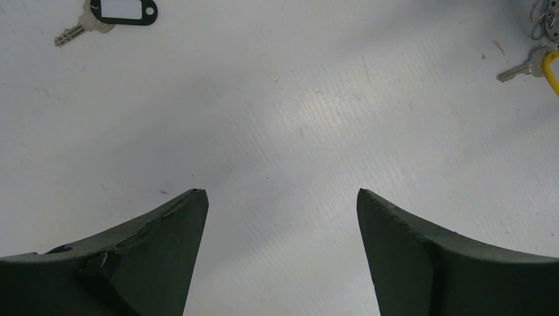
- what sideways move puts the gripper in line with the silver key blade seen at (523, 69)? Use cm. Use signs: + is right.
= +21.7
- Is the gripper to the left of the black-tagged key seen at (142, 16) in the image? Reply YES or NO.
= NO
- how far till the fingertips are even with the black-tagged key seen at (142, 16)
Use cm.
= 14.7
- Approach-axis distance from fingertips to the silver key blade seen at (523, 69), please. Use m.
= 0.146
